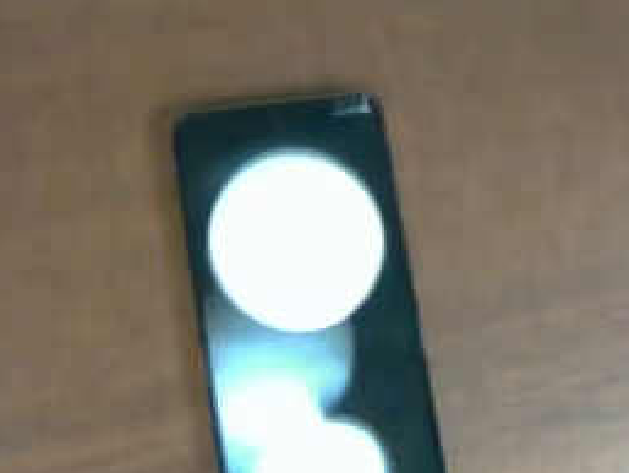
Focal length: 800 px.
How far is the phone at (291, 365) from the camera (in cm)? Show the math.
Real size ≈ 6.9 cm
Endpoints: (207, 377), (421, 347)
Apparent size = √((421 - 207)² + (377 - 347)²) = 216 px
Depth = focal length × real size / apparent size = 800 × 6.9 / 216 = 25.6 cm
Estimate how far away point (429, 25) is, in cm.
28.9
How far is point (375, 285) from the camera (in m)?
0.262
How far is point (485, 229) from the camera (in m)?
0.278
